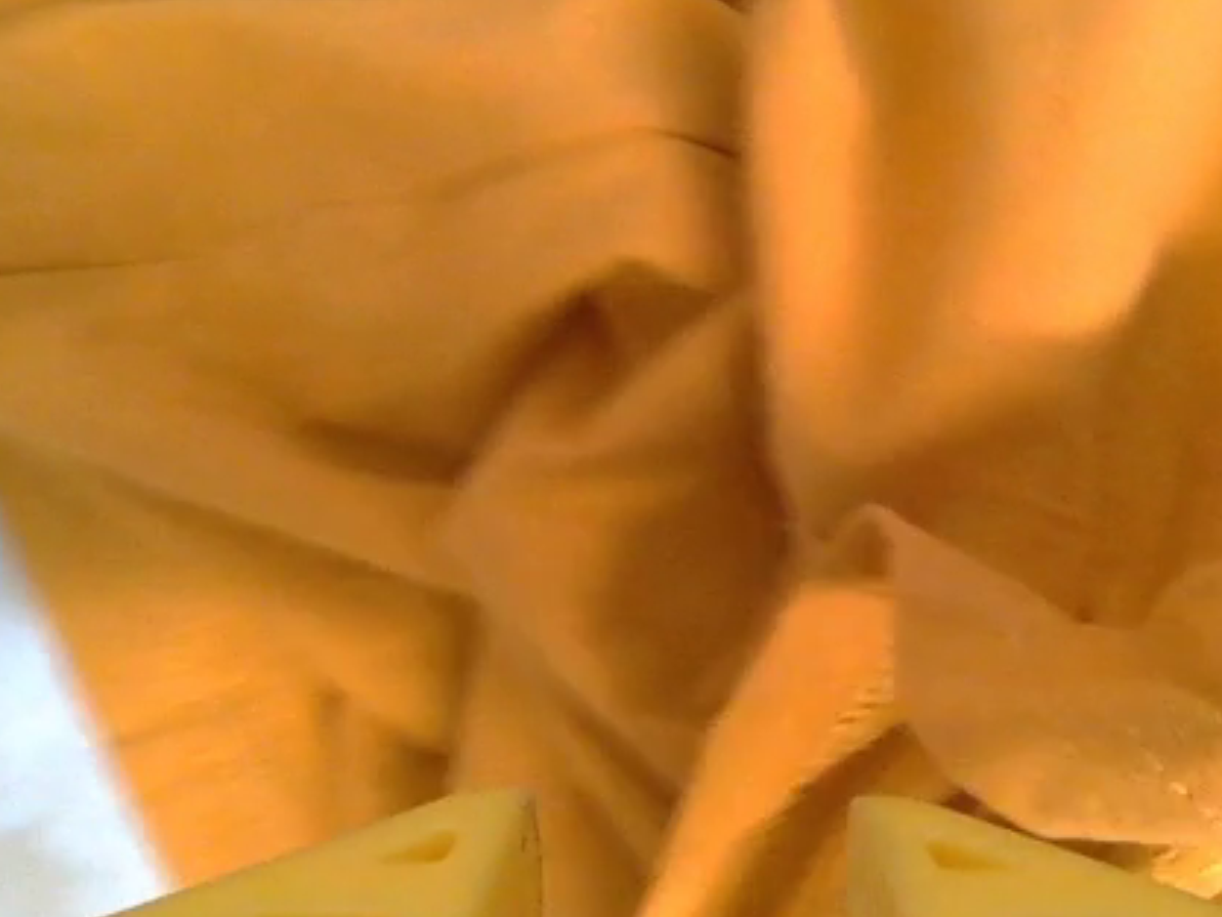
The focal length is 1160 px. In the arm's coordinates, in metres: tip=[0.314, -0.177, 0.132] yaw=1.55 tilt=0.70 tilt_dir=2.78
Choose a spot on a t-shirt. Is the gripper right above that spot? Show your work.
T-shirt: pixel (737, 742)
Going straight down, the gripper lands at: (553, 768)
Gap right in the image ≈ 0.016 m
Gap up in the image ≈ 0.005 m
Image right, in the arm's axes = (cos(yaw), sin(yaw)) = (cos(1.55), sin(1.55)) = (0.021, 1.000)
Image up, in the arm's axes = (-sin(yaw), cos(yaw)) = (-1.000, 0.021)
Move = gap right × image right + gap up × image up = 0.016 × (0.021, 1.000) + 0.005 × (-1.000, 0.021) = (-0.005, 0.016) m
Goal = tip + move = (0.314, -0.177) + (-0.005, 0.016) = (0.309, -0.161) m
Length of the move = √((-0.005)² + 0.016²) = 0.017 m
Lined up (within 0.02 m)? 0.017 < 0.02, so yes
